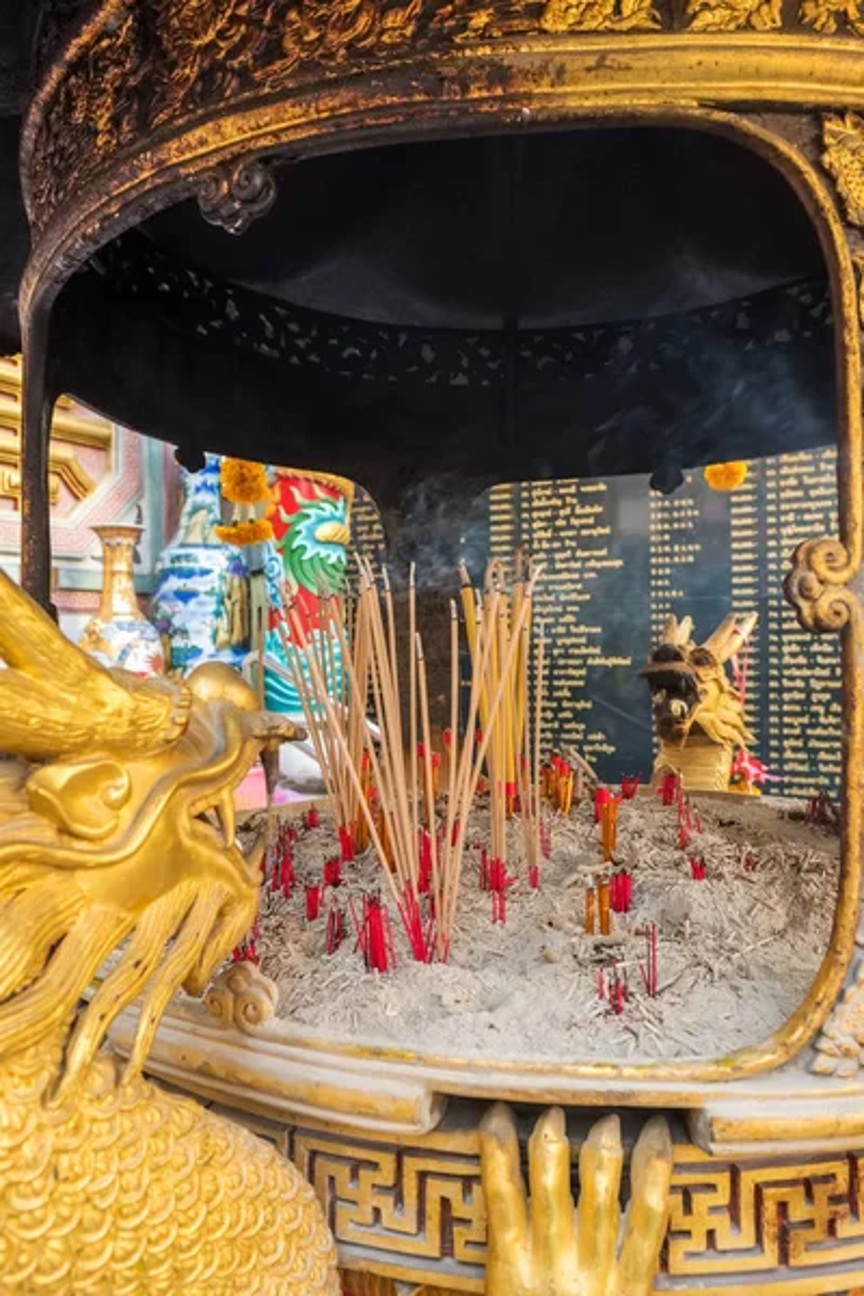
teleop here, will the bundle of incense stick seen at (389, 754) fit between the pads at 0.2 meters open? (Y/N) -> Y
Ignore everything else; how wide is the ceramic vase seen at (201, 584)? No need to be exact. -> It measures about 0.2 meters.
Is the golden dragon sculpture seen at (698, 703) nearer to the camera than the bundle of incense stick seen at (389, 754), or the other way round? -> That would be the bundle of incense stick.
